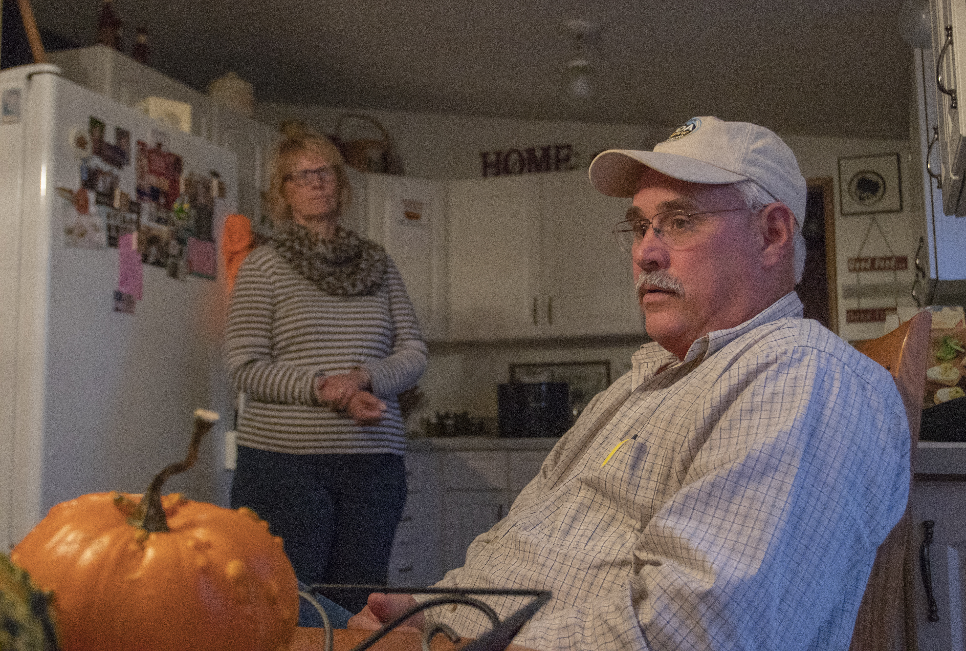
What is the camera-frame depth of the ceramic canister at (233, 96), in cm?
331.1
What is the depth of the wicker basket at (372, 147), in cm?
410.5
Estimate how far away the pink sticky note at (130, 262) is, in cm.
215.0
